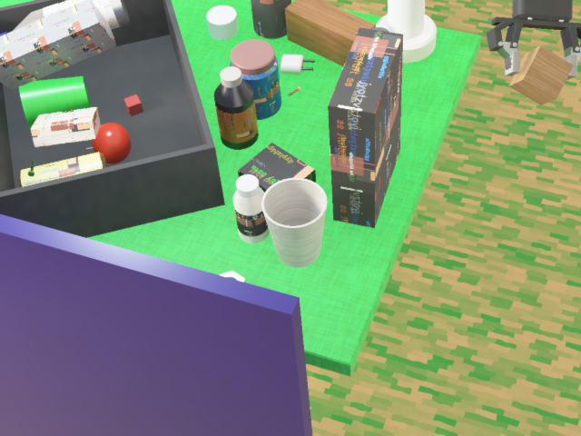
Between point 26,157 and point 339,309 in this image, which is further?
point 26,157

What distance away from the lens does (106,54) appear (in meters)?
1.696

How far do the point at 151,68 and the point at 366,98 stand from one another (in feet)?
1.688

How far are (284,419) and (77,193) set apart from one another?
1.566ft

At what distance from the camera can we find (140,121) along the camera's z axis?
1.590 metres

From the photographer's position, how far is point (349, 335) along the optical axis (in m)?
1.319

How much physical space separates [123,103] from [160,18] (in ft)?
0.555

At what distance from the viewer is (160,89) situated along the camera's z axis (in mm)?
1633

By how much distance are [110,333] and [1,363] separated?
24.2 cm

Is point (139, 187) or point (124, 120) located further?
point (124, 120)

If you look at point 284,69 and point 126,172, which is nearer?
point 126,172

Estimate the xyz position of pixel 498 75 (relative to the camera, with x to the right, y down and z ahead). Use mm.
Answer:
(529, -361, 2610)

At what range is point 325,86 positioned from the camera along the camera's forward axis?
5.306ft

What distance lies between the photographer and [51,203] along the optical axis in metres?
1.381

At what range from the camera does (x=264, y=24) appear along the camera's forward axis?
1.671 m

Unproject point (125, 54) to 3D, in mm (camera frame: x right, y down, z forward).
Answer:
(-271, -268, 1691)

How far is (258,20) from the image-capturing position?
167.2 cm
